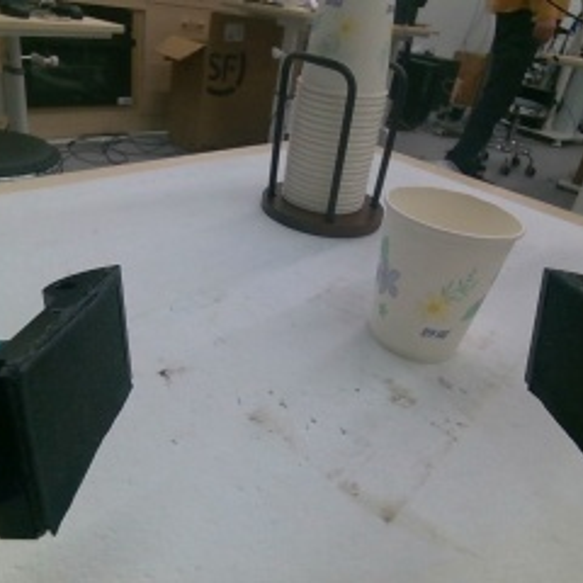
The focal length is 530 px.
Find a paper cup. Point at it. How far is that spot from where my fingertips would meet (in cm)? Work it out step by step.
Where the fingertips would meet: pixel (327, 326), depth ≈ 11.4 cm
Paper cup: pixel (438, 290), depth ≈ 26.5 cm
Forward = object depth - fingertip depth = 26.5 - 11.4 = 15.1 cm
Right of the fingertips ≈ 6.9 cm
Down from the fingertips ≈ -0.8 cm
Distance = √(forward² + right² + down²) = √(15.1² + 6.9² + (-0.8)²) = 16.6 cm
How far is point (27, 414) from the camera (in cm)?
6.8
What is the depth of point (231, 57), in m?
2.49
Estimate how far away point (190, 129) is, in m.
2.65
